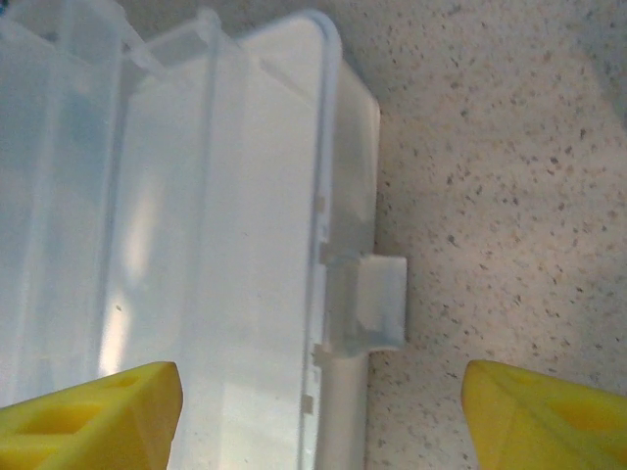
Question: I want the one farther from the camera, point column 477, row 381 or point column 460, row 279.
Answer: That would be point column 460, row 279.

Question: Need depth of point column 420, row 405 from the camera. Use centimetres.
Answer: That's 19.5 centimetres.

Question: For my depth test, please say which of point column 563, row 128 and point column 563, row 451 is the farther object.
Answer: Point column 563, row 128.

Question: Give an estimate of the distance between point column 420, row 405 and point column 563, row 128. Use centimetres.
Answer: About 15.1 centimetres, straight-line.

